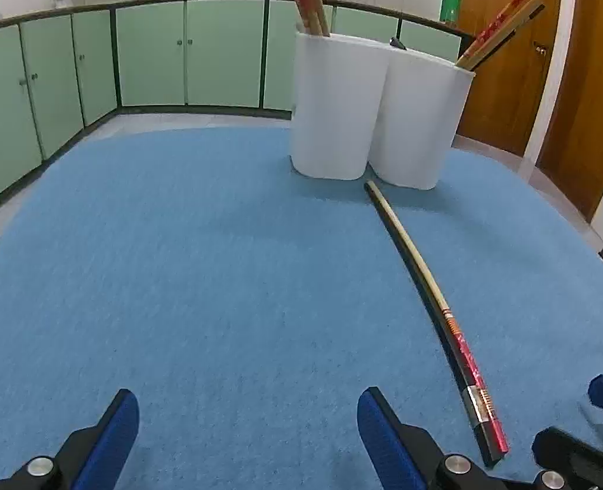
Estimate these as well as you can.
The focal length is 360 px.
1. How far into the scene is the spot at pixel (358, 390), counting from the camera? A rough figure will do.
The distance from the camera to the spot at pixel (358, 390) is 0.15 meters.
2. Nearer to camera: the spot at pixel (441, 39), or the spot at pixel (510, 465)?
In the depth comparison of the spot at pixel (441, 39) and the spot at pixel (510, 465), the closer one is the spot at pixel (510, 465).
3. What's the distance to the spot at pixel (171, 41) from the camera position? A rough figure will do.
The z-distance from the camera to the spot at pixel (171, 41) is 1.82 meters.
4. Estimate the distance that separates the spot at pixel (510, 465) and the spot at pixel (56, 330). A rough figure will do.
Taking depth into account, the spot at pixel (510, 465) and the spot at pixel (56, 330) are 0.24 meters apart.
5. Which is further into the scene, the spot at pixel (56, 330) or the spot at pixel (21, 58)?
Between the spot at pixel (56, 330) and the spot at pixel (21, 58), the more distant from the lens is the spot at pixel (21, 58).
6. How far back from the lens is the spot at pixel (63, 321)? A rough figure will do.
The spot at pixel (63, 321) sits 0.15 meters from the camera.
